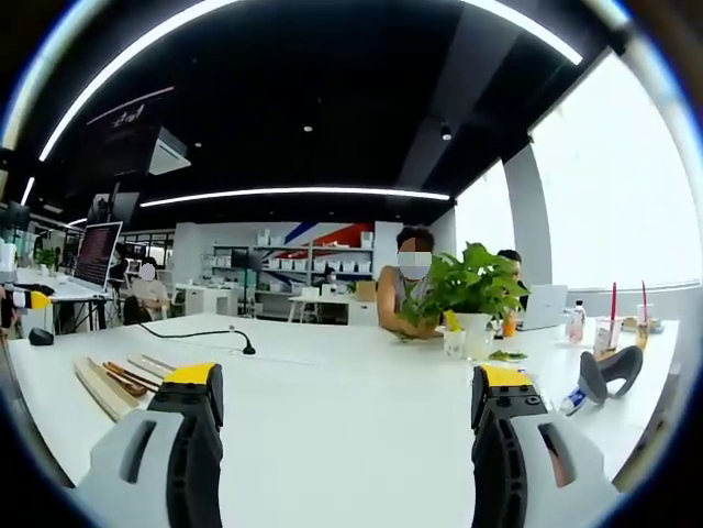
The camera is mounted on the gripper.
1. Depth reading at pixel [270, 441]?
0.22 meters, roughly.
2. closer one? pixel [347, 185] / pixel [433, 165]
pixel [433, 165]
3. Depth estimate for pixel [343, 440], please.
The camera is 0.24 meters from pixel [343, 440].
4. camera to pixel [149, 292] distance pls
Around 1.69 meters.
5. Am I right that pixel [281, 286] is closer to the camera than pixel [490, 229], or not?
No.
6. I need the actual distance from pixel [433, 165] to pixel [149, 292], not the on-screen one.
Roughly 3.97 meters.
